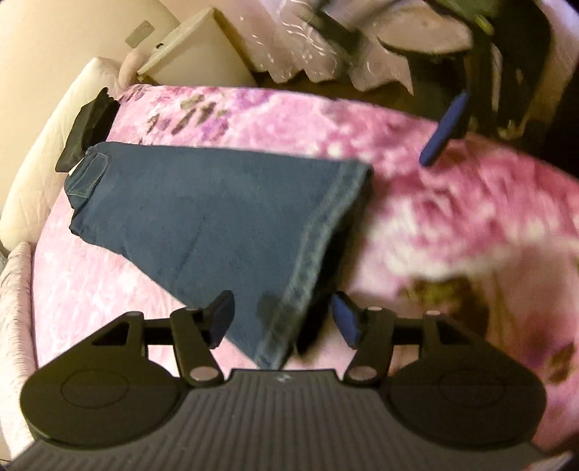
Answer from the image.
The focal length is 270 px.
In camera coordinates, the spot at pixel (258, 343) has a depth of 0.178 meters.
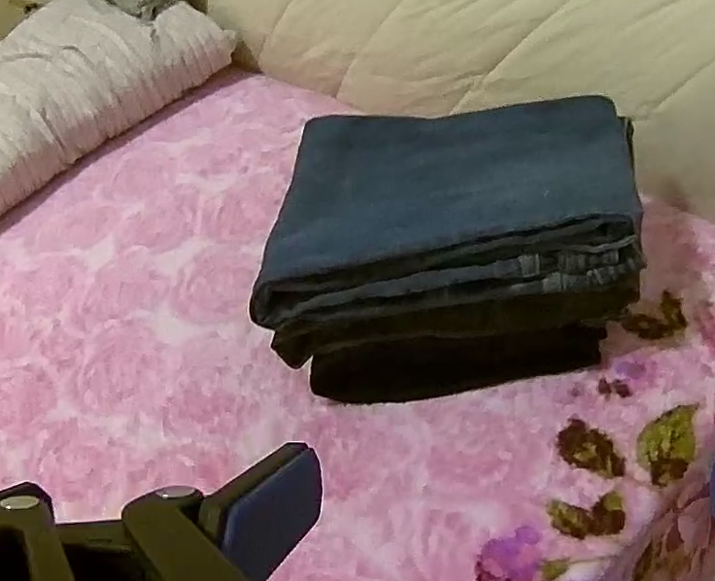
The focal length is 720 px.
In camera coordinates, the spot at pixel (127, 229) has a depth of 1.023 meters.
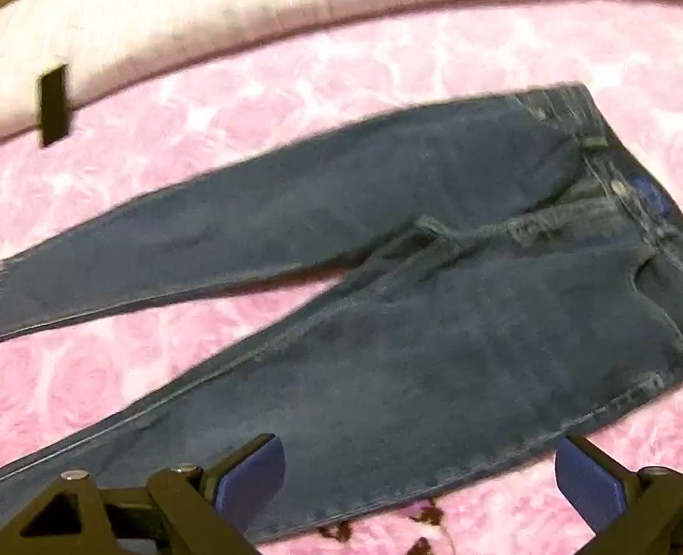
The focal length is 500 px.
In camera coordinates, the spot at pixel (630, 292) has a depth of 0.455 meters.
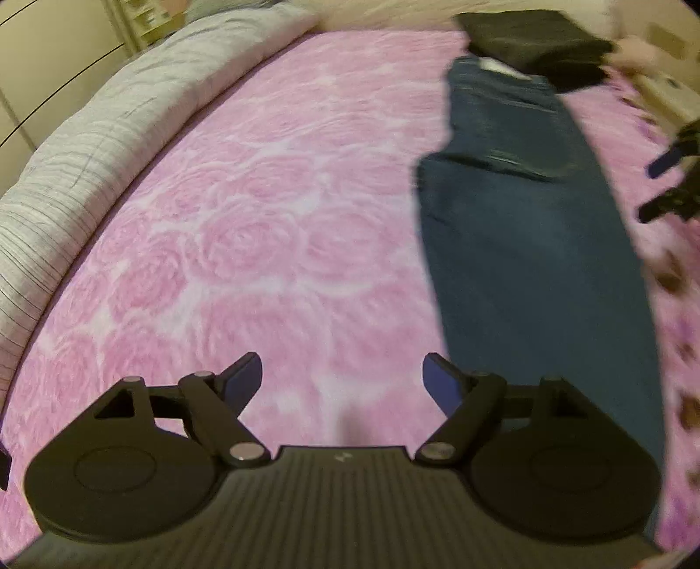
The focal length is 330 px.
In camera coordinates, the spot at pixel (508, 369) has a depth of 0.221 meters.
